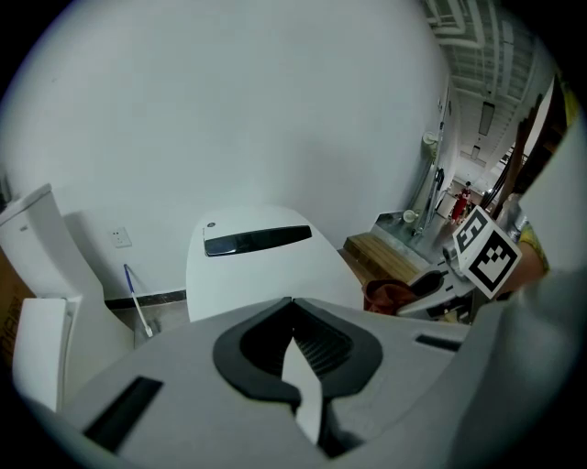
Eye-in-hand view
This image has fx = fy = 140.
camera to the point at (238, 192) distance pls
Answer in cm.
46.6 cm
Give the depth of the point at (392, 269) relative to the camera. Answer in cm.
81.7 cm
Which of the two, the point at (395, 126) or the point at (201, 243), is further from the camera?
the point at (395, 126)
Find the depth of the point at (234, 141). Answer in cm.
36.5 cm
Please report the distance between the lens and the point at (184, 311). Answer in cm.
54.7 cm
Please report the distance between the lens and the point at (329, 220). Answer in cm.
80.8 cm
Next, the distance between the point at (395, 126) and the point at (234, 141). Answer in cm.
97.0 cm
